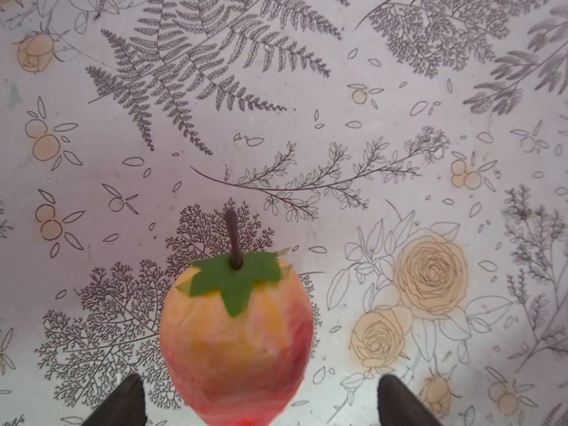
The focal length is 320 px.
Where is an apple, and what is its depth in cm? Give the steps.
Pixel: (235, 344)
Opposite edges: (174, 284), (303, 379)
Apparent size = √((303 - 174)² + (379 - 284)²) = 160 px
Real size ≈ 5.8 cm
Distance = focal length · real size / apparent size = 320 · 5.8 / 160 = 11.6 cm
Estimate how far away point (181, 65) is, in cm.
16.0
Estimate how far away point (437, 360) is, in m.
0.16
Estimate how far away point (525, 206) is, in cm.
16.9
